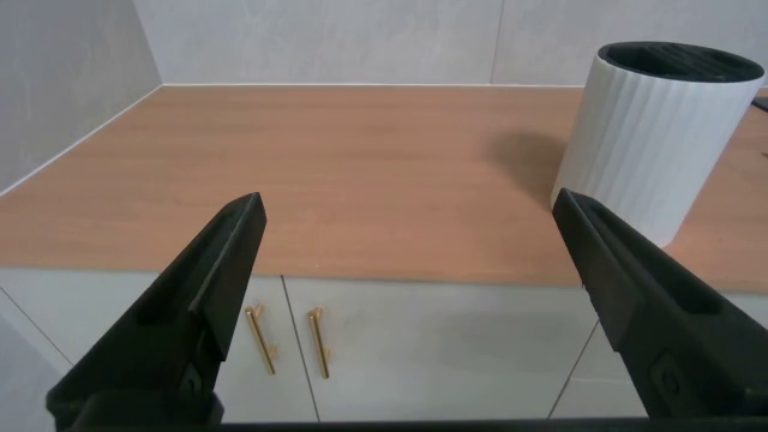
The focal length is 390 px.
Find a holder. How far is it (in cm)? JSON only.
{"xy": [659, 136], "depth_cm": 36.3}
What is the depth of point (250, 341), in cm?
55.8
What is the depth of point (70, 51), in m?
0.670
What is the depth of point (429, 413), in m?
0.679
